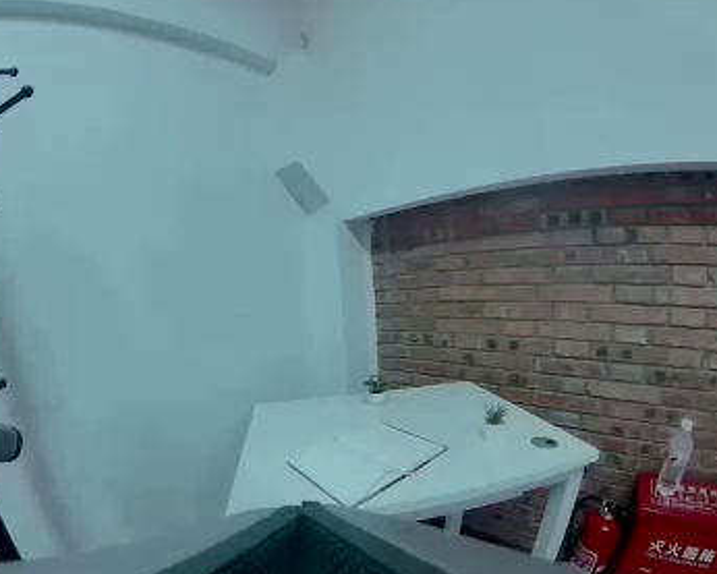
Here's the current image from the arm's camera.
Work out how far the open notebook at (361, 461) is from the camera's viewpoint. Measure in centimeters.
It's roughly 60.7 centimeters from the lens.

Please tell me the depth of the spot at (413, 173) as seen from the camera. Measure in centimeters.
Approximately 112.5 centimeters.

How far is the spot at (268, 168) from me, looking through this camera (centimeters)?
That's 124.1 centimeters.

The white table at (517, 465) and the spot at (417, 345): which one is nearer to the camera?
It's the white table at (517, 465).

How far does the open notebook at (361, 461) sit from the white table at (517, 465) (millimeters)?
approx 331 millimeters

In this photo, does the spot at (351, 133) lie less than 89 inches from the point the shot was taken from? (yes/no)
yes

